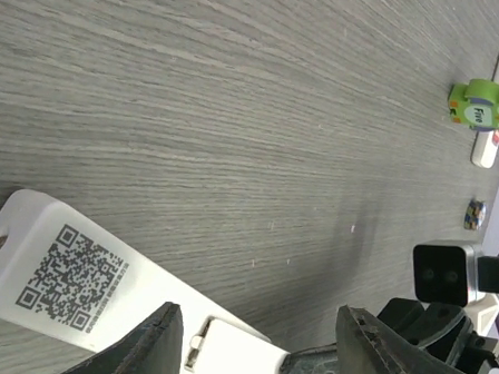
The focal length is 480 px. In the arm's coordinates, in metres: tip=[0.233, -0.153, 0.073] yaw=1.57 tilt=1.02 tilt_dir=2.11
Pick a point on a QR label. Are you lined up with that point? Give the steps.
QR label: at (68, 291)
Spot straight below the gripper: (168, 275)
Offset right in the image: about -0.038 m
Offset up in the image: about 0.010 m (measured parallel to the ground, though from here the point appears below the landing spot)
Image right, in the arm's axes = (cos(yaw), sin(yaw)) = (cos(1.57), sin(1.57)) = (0.001, 1.000)
Image up, in the arm's axes = (-sin(yaw), cos(yaw)) = (-1.000, 0.001)
Move = offset right * image right + offset up * image up = -0.038 * (0.001, 1.000) + 0.010 * (-1.000, 0.001) = (-0.010, -0.038) m
Goal = tip + move = (0.233, -0.153) + (-0.010, -0.038) = (0.223, -0.191) m
Length of the move = sqrt((-0.010)^2 + (-0.038)^2) = 0.039 m
Lined up (within 0.02 m)? 0.039 >= 0.02, so no
